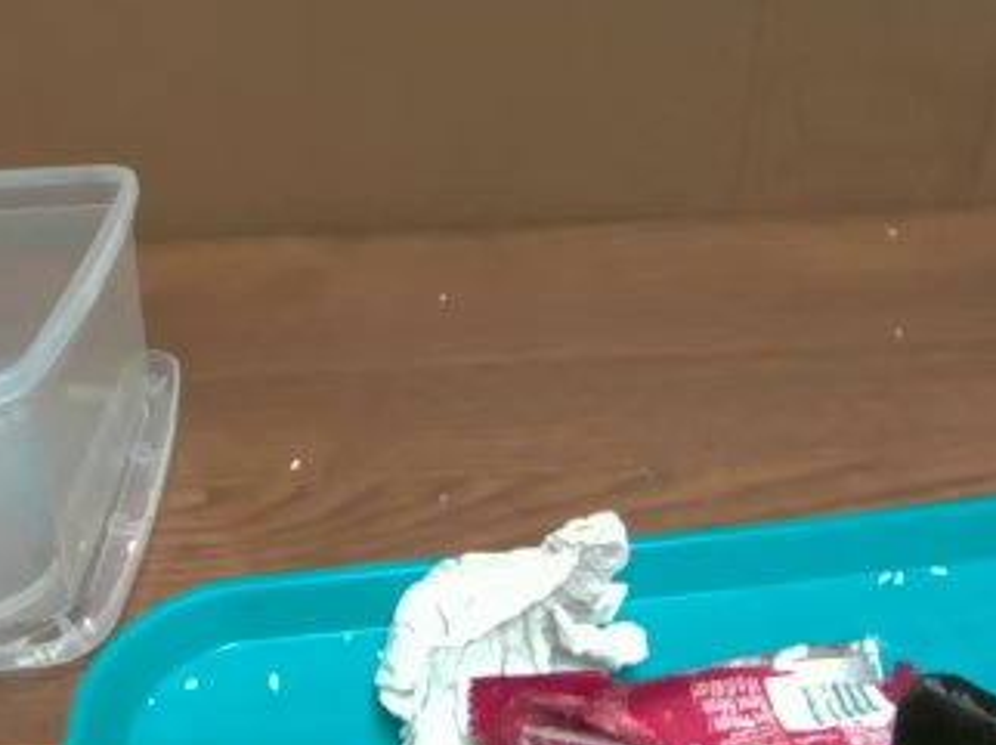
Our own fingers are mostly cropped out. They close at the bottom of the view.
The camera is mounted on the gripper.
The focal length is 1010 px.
Prompt: How far left or right should I steer the arm to line up with the red wrapper?
Response: Right 91 mm.

Prompt: How far ahead along the tool axis is the red wrapper from the TCP?
Response: 129 mm.

